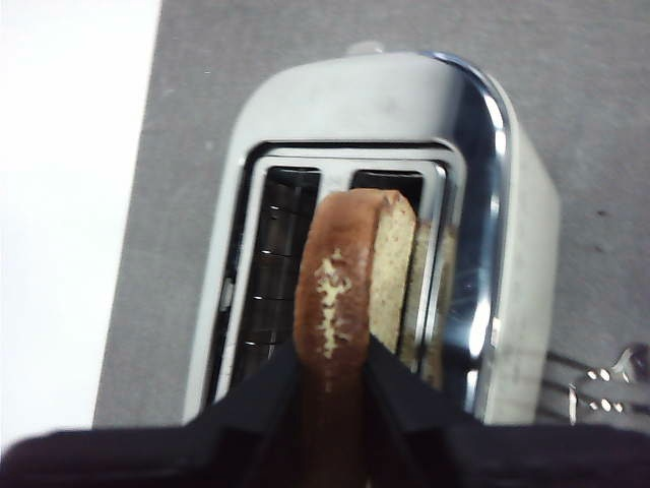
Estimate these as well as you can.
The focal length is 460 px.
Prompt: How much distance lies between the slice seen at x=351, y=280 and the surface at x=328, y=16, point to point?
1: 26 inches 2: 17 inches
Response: 2

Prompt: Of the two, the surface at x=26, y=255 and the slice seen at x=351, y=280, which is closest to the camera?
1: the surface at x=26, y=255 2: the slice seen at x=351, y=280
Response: 2

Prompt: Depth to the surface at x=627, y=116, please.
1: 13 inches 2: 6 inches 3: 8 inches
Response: 1

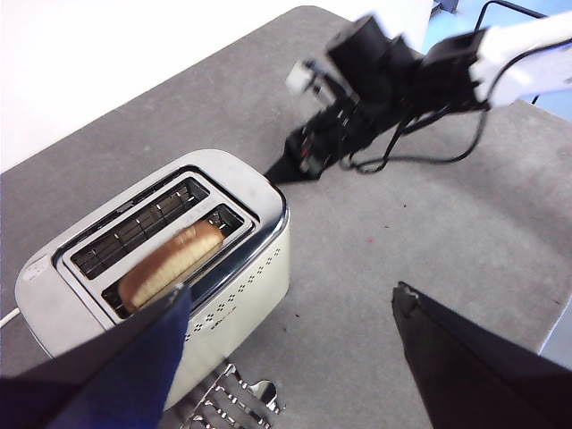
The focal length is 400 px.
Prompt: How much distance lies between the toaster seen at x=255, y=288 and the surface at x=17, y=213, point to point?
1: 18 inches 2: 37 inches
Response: 1

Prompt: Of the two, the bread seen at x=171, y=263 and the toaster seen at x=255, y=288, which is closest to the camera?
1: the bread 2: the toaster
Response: 1

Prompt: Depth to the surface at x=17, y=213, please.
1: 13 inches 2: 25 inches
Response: 2

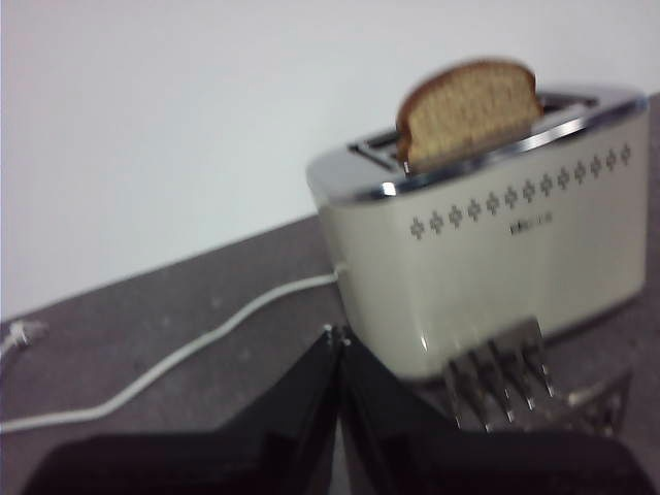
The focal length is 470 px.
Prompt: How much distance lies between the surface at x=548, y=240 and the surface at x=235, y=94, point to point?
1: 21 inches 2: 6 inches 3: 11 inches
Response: 1

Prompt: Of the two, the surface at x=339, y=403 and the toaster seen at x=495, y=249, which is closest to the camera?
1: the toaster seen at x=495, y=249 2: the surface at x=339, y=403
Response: 2

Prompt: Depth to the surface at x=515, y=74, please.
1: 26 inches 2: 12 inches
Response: 2

